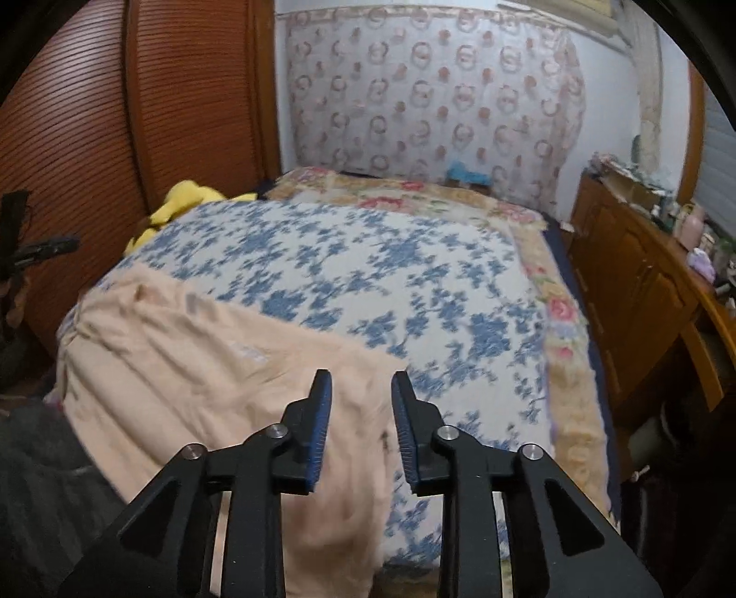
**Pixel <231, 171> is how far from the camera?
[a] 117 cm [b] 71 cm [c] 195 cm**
a

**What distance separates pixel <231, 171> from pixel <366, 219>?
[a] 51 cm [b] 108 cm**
b

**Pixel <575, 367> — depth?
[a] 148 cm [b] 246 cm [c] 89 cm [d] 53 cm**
d

